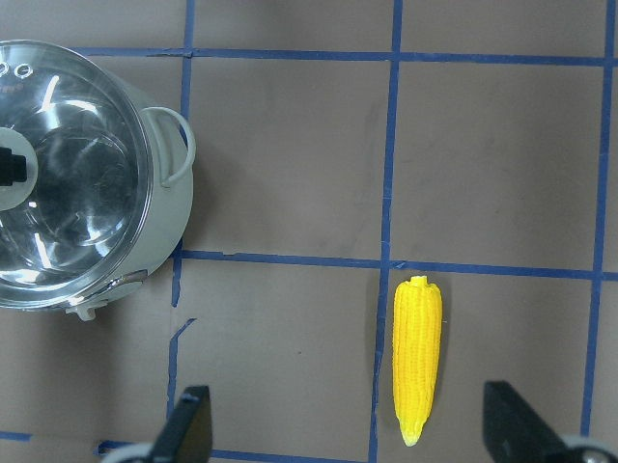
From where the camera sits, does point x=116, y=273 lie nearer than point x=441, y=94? Yep.
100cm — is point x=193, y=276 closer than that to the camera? Yep.
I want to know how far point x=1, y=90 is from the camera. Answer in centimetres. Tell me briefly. The distance from the camera to point x=1, y=90 is 42.1cm.
